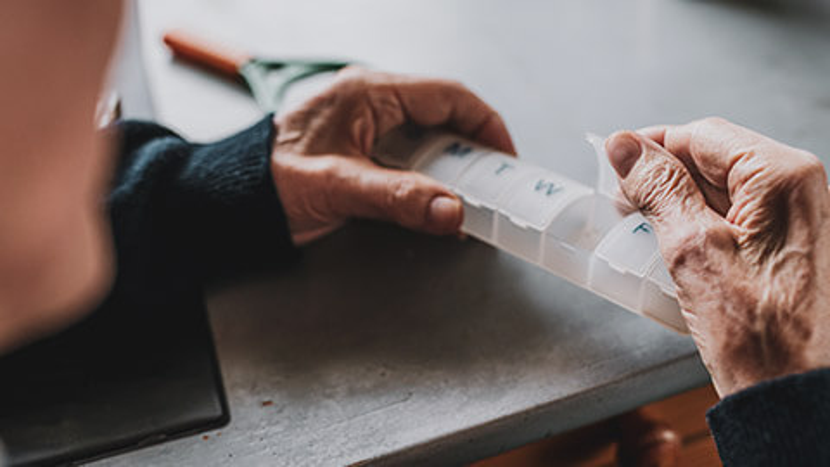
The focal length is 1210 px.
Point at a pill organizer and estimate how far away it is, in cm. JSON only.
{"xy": [547, 217], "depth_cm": 46.4}
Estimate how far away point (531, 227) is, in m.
0.468
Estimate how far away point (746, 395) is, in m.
0.382
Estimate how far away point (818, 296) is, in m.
0.391
